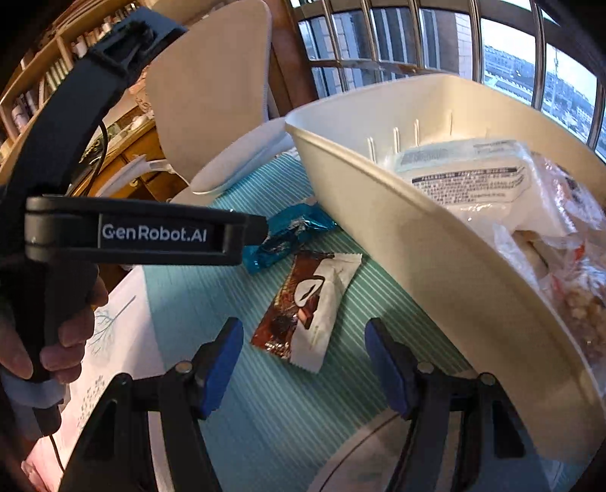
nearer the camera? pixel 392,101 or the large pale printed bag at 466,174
the large pale printed bag at 466,174
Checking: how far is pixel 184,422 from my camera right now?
~0.049 m
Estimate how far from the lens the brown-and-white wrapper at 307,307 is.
~0.143 m
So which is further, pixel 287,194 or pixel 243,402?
pixel 287,194
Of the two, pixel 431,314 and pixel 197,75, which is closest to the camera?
pixel 431,314
